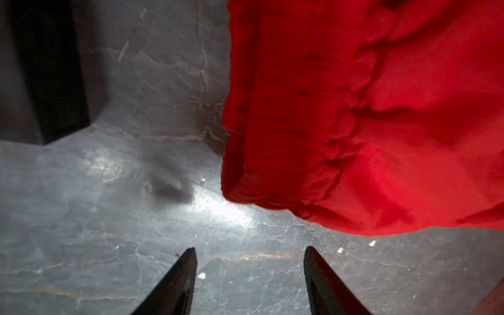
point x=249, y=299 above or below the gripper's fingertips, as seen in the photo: below
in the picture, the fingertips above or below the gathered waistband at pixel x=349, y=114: below
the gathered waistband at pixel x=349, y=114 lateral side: right
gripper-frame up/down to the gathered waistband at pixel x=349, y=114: up by 0.070 m
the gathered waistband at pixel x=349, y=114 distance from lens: 0.070 m
